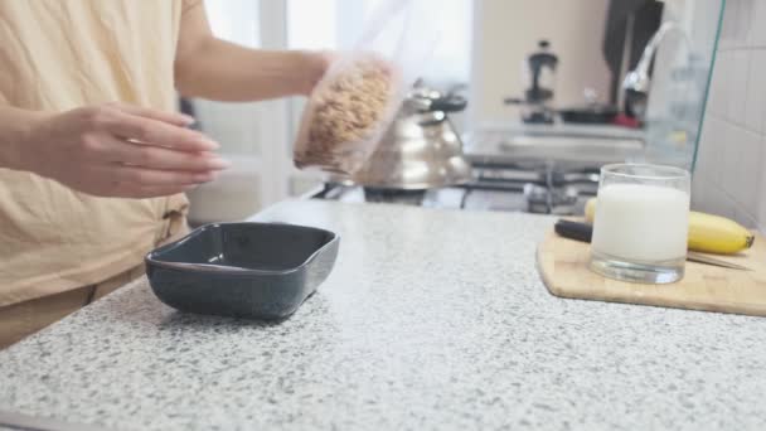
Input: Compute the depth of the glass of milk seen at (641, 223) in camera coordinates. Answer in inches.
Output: 38.9 in
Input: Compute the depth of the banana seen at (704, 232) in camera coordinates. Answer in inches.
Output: 43.2 in
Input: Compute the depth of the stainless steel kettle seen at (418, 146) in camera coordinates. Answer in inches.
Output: 53.9 in
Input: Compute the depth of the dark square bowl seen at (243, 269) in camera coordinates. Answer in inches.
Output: 36.3 in
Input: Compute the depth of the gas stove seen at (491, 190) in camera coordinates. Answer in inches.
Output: 59.9 in
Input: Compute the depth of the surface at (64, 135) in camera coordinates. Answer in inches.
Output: 34.9 in
